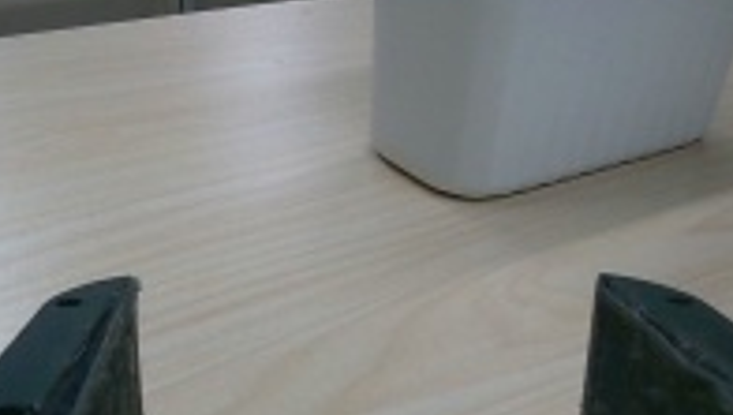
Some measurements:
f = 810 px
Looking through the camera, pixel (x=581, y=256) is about 10.6 inches away.
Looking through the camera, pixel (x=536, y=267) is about 10.2 inches away.
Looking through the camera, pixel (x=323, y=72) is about 16.3 inches away.
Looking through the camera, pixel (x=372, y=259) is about 10.1 inches away.
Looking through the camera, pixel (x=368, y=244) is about 10.4 inches away.
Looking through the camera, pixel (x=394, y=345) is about 8.6 inches away.
